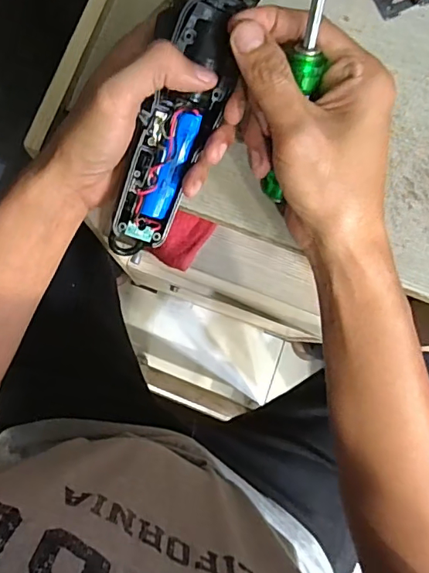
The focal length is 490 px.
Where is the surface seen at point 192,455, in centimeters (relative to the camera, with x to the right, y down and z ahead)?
(-2.7, 18.2, 55.0)

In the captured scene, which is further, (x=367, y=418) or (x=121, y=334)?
(x=121, y=334)

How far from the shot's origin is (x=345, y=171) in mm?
262

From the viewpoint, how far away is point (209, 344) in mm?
1209

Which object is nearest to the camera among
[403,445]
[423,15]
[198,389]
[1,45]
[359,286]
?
[359,286]

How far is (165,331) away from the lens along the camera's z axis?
117.8cm

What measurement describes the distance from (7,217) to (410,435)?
0.28 metres

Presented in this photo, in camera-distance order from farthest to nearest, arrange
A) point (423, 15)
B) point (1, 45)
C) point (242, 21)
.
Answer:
point (1, 45)
point (423, 15)
point (242, 21)

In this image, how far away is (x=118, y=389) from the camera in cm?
66.1

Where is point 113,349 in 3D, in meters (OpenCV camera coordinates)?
(-0.140, 0.085, 0.670)

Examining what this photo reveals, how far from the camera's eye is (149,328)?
117.1 cm

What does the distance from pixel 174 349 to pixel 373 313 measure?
904 mm

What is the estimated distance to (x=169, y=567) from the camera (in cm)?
29.8

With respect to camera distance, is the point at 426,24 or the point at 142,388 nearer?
the point at 426,24

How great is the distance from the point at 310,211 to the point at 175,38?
12.2cm

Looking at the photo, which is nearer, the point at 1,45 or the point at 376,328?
the point at 376,328

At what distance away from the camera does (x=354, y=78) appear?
0.846 ft

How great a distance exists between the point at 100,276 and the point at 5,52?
1.123ft

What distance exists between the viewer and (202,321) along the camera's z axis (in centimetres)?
120.4

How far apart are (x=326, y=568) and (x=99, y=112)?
0.54 meters

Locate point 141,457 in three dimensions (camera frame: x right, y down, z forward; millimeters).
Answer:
(-64, 145, 430)

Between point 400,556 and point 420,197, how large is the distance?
23.3cm

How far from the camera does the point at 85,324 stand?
2.158 ft
